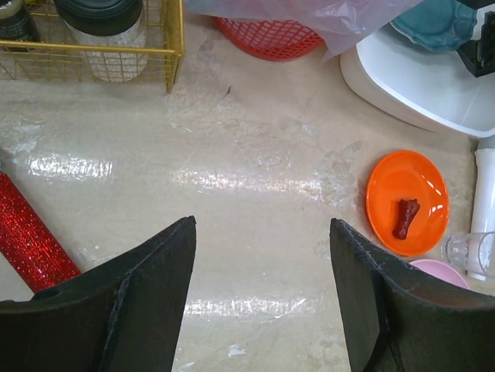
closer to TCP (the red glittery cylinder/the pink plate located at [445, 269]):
red glittery cylinder
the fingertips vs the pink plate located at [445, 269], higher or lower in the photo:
higher
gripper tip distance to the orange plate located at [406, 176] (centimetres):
40.5
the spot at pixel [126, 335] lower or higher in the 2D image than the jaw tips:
lower
